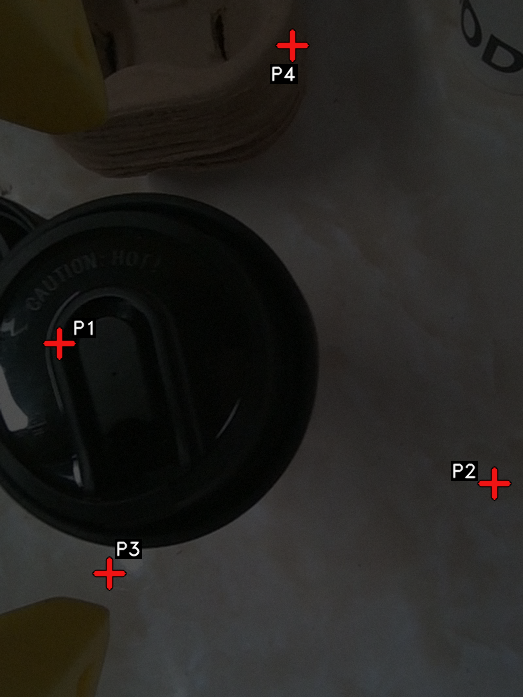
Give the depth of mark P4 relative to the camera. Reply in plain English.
Mark P4 sits about 168 mm away.
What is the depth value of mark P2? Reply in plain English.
It's about 217 mm away.
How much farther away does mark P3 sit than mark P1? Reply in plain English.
Mark P3 is farther by 117 mm.
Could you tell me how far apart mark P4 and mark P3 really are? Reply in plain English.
I get 227 mm.
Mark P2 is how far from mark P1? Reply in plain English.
About 187 mm, straight-line.
